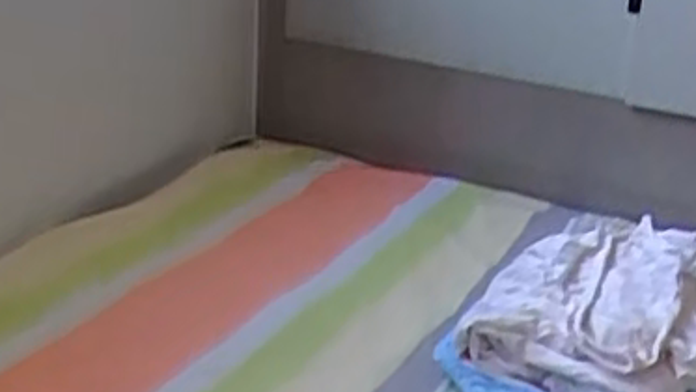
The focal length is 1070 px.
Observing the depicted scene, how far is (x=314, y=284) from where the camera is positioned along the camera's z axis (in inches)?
40.65

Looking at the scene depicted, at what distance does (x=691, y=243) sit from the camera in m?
0.953

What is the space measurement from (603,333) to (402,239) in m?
0.372

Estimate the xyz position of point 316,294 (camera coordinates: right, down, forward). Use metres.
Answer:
(-0.030, 0.094, 1.032)

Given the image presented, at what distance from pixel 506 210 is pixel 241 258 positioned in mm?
319

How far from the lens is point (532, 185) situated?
4.241 feet

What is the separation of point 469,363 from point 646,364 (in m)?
0.142

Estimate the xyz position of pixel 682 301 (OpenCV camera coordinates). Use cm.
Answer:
(27.3, 8.6, 85.6)

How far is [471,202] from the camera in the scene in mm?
1260

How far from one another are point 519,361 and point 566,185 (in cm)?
46.8

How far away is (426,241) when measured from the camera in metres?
1.197

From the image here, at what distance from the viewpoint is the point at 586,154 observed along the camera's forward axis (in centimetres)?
126.2

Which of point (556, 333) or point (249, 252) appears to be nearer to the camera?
point (556, 333)

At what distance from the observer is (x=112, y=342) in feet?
3.202

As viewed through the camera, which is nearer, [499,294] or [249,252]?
[499,294]

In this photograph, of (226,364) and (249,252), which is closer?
(226,364)

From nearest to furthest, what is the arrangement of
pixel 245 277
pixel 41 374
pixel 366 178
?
pixel 41 374
pixel 245 277
pixel 366 178

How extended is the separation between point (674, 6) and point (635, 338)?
0.532m

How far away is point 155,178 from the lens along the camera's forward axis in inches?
52.19

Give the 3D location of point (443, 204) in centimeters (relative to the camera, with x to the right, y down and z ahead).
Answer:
(11.3, 1.0, 126.7)

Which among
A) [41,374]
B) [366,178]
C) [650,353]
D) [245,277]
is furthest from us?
[366,178]

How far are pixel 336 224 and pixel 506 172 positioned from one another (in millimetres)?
220

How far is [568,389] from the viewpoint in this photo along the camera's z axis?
0.839m
